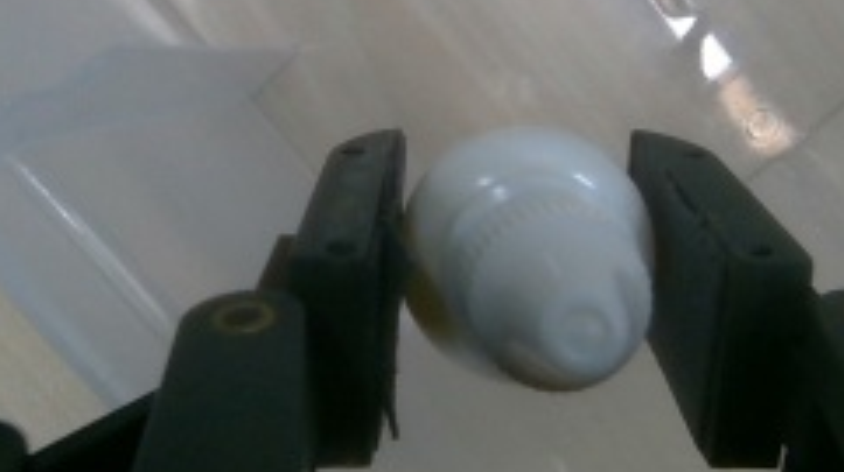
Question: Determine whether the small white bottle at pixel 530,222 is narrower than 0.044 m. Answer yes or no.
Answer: Yes.

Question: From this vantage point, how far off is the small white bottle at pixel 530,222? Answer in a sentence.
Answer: The estimated depth of the small white bottle at pixel 530,222 from the camera is 8 cm.

